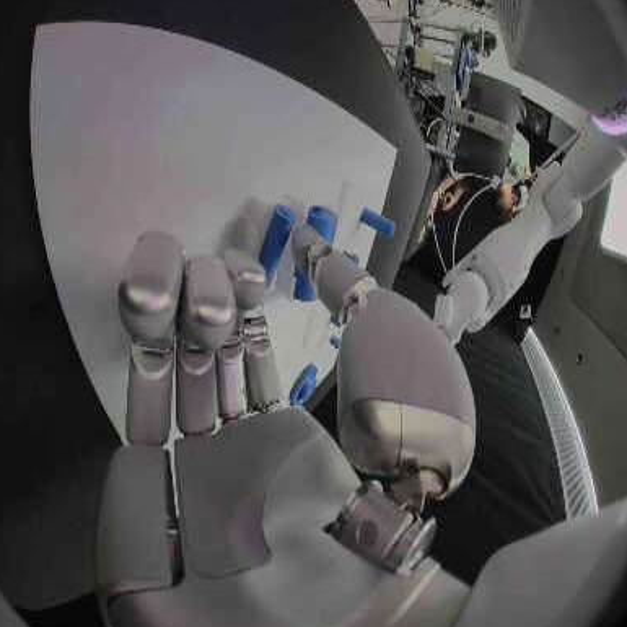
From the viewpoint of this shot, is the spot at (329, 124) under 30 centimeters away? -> yes
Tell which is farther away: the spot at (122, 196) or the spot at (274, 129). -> the spot at (274, 129)
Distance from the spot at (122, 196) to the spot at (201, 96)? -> ~5.6 centimeters
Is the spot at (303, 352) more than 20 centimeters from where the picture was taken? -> yes
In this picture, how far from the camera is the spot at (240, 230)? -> ~13.3 centimeters
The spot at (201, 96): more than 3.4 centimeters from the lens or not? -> yes
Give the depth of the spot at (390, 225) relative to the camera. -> ~24.1 centimeters
